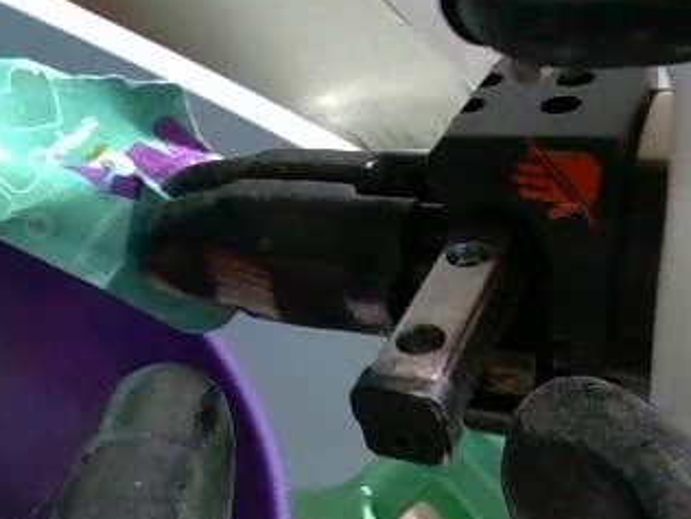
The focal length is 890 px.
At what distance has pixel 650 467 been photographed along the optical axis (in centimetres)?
7.3

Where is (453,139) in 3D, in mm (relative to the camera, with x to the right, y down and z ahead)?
(17, -18, 139)

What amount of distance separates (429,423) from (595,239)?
38 millimetres

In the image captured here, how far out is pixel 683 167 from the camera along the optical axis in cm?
11.6

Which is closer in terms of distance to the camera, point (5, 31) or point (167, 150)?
point (167, 150)

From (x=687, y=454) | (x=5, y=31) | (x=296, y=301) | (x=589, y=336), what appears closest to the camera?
(x=687, y=454)

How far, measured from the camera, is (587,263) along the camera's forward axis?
5.14 inches

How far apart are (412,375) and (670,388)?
40 mm

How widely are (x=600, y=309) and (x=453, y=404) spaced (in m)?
0.033

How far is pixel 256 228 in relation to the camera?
6.62 inches

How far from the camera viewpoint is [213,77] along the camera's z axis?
0.392m

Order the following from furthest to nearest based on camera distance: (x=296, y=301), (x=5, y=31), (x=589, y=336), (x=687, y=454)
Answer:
1. (x=5, y=31)
2. (x=296, y=301)
3. (x=589, y=336)
4. (x=687, y=454)

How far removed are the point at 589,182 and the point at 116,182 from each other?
0.095 meters

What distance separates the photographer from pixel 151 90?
0.634 ft

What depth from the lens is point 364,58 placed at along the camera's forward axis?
71.8 centimetres

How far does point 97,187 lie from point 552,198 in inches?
3.55

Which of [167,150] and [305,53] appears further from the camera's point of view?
[305,53]

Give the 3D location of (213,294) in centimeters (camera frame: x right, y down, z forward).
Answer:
(-2.8, 0.8, 18.4)

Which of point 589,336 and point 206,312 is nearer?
point 589,336

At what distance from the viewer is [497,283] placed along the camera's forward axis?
125mm

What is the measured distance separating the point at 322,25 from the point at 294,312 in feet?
1.949

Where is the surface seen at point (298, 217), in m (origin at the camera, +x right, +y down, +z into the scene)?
(-0.009, -0.007, 0.163)

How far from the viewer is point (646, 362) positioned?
13.2cm
